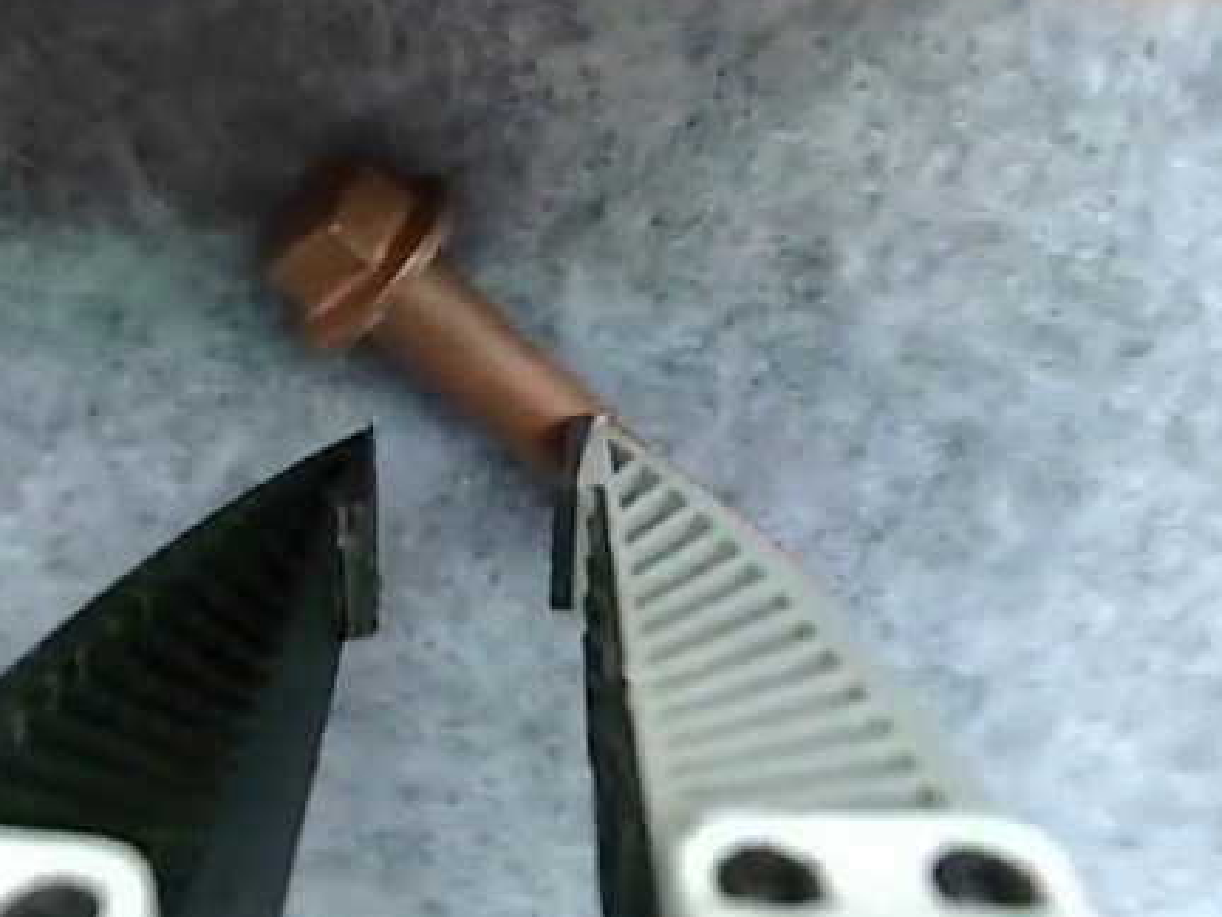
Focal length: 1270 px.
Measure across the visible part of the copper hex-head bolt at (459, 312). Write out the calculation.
Actual size ≈ 3.1 cm
Edge pixels: (289, 220), (567, 371)
Size in pixels = √((567 - 289)² + (371 - 220)²) = 316 px
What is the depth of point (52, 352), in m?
0.12
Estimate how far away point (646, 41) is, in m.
0.12
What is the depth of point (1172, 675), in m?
0.15
